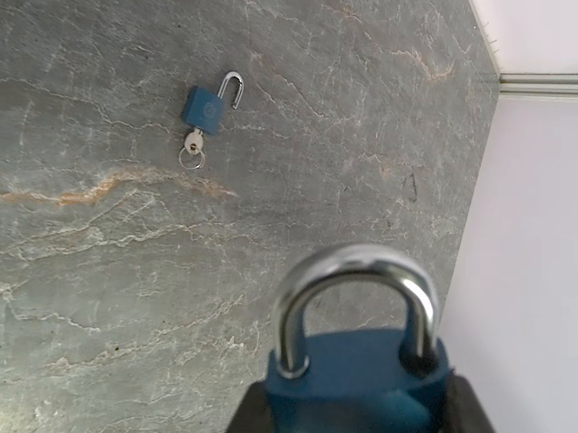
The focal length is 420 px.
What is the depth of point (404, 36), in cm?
50.8
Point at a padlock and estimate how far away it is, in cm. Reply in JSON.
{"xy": [355, 386], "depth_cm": 8.5}
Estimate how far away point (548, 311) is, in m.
0.669
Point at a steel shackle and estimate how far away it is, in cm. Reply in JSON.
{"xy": [359, 261], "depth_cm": 7.6}
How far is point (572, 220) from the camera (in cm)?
70.4
